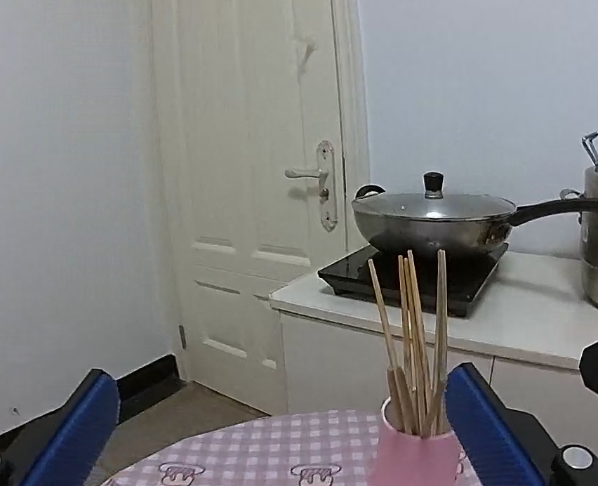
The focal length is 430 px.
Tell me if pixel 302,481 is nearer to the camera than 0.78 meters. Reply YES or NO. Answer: YES.
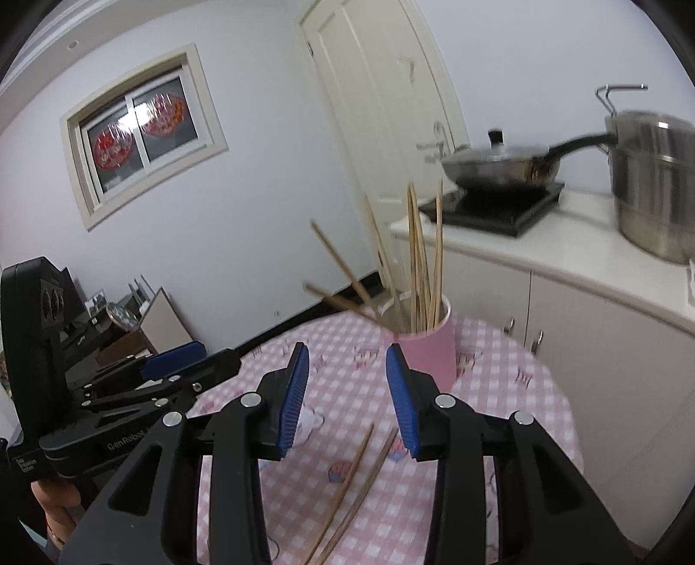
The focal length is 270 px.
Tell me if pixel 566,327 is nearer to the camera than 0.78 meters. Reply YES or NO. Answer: YES.
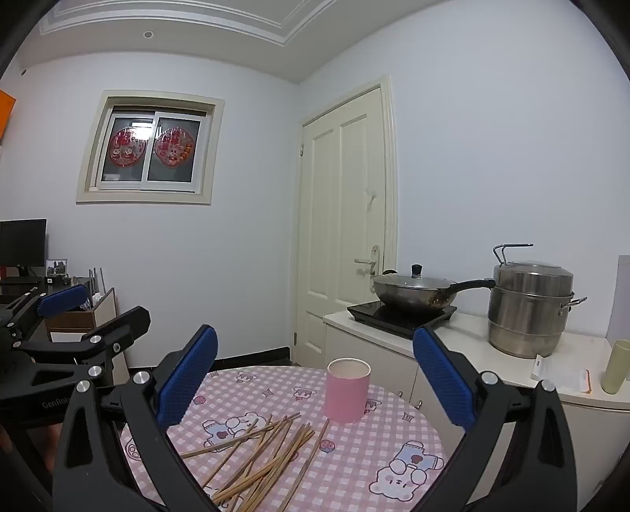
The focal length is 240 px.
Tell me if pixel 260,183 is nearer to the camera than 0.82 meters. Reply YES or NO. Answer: NO.
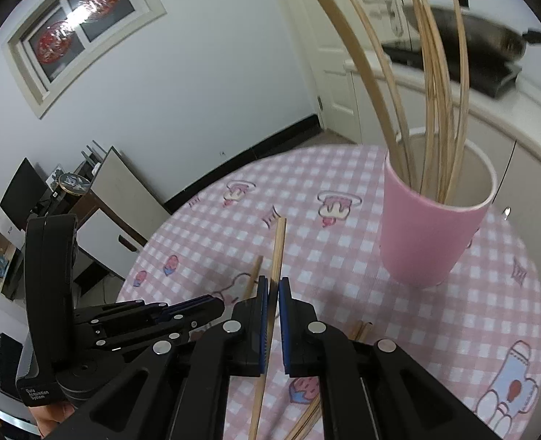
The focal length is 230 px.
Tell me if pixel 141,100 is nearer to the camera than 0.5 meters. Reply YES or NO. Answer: NO.
